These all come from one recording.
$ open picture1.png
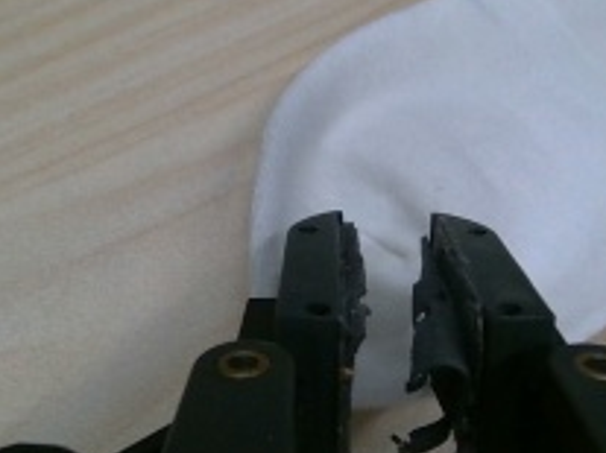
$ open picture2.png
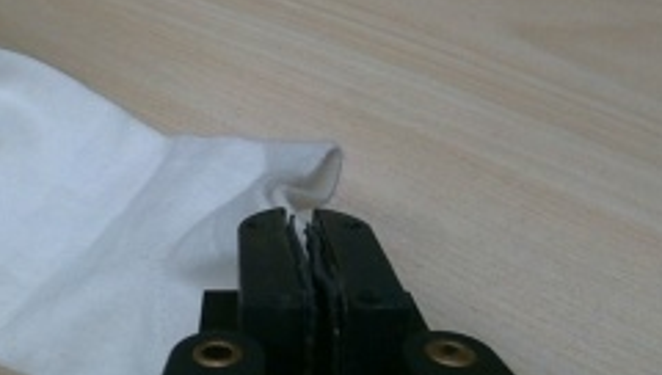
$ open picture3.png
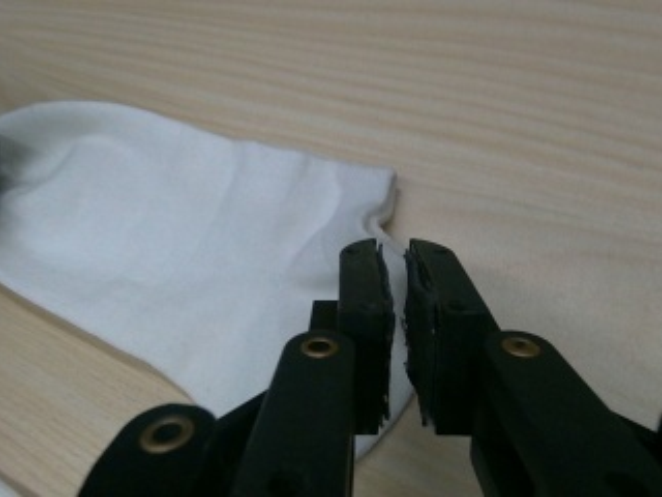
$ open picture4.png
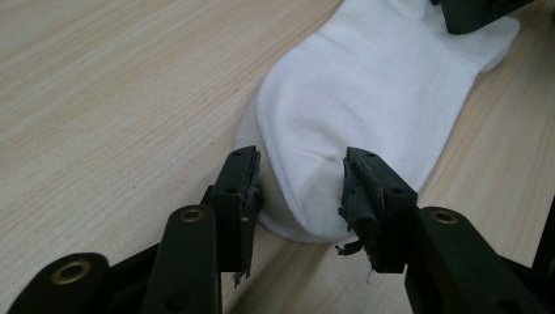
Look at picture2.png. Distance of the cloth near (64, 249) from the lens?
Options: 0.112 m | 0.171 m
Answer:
0.171 m
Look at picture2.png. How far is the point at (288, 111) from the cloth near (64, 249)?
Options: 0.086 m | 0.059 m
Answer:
0.086 m
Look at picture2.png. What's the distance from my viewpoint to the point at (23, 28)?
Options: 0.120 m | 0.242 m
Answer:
0.242 m
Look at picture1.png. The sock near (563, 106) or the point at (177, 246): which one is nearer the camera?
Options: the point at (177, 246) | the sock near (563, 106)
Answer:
the point at (177, 246)
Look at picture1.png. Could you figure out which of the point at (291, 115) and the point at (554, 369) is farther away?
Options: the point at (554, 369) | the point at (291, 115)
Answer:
the point at (291, 115)
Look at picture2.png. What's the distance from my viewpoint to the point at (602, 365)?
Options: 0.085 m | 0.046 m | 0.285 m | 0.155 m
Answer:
0.155 m
